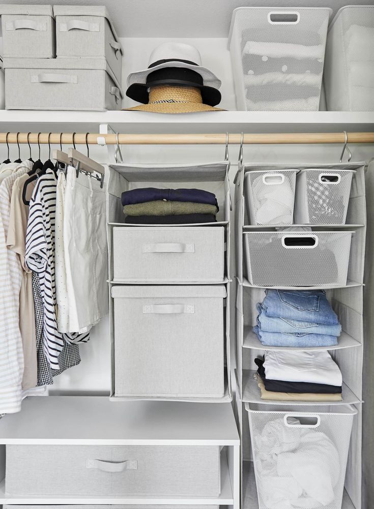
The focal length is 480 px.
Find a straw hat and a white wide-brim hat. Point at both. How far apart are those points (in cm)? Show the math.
Straw hat: pixel (174, 100), depth ≈ 154.6 cm
White wide-brim hat: pixel (175, 60), depth ≈ 152.3 cm
Difference across the image ≈ 11.9 cm
Depth difference = 154.6 - 152.3 = 2.3 cm
Total distance = √(difference across the image² + depth difference²) = √(11.9² + 2.3²) = 12.1 cm
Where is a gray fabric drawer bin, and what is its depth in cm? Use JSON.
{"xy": [112, 471], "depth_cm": 145.5}
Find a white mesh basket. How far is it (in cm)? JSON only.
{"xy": [297, 259], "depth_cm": 143.0}
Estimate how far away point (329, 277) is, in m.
1.430
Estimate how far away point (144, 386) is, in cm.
142.9
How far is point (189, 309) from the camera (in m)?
1.417
